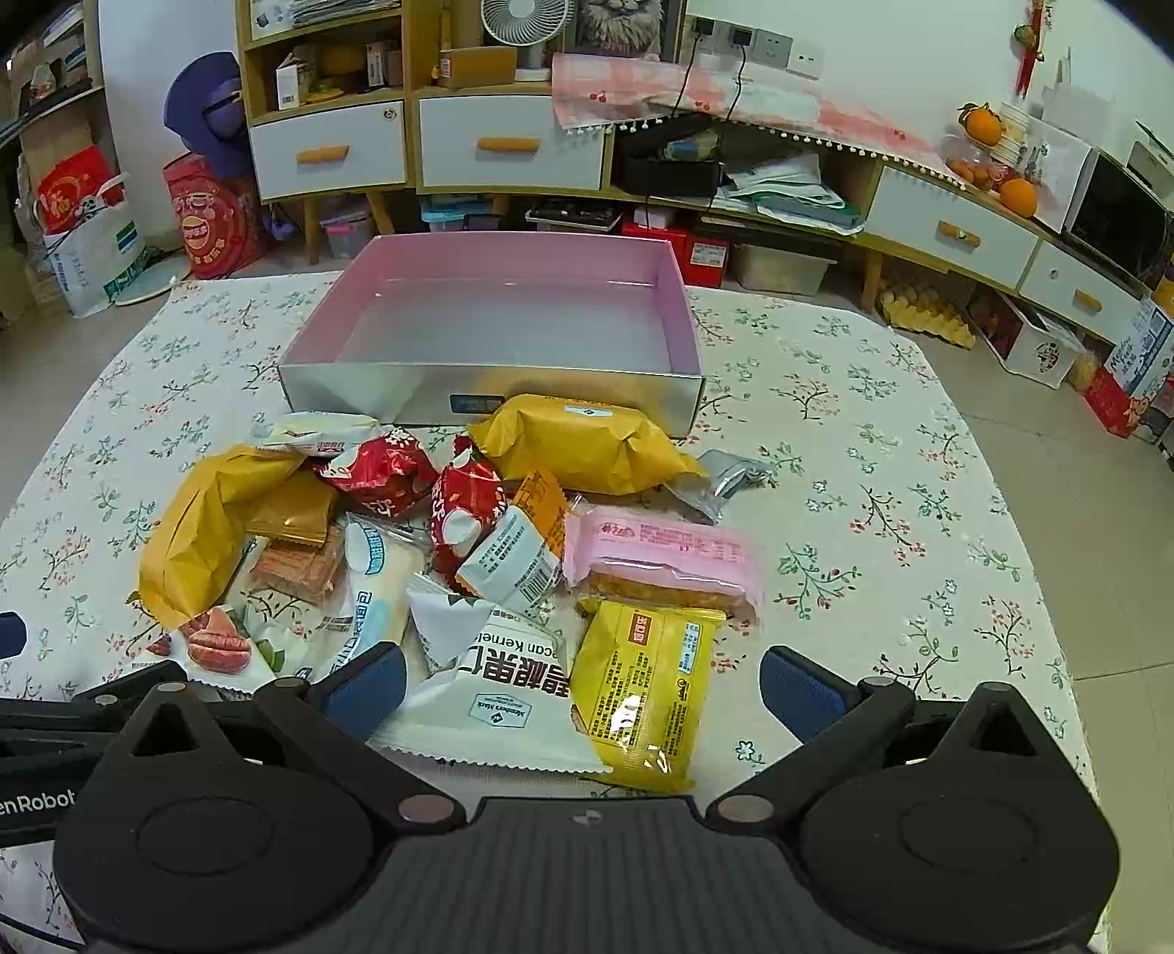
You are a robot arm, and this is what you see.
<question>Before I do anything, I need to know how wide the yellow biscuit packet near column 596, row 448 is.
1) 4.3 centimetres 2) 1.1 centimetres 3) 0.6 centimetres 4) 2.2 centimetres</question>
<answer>1</answer>
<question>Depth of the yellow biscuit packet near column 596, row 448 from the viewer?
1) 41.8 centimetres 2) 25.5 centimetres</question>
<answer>2</answer>
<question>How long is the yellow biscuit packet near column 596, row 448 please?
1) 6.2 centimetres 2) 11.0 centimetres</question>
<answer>2</answer>
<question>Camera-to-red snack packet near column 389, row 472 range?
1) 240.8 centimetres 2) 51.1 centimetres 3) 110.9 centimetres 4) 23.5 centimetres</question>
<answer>4</answer>
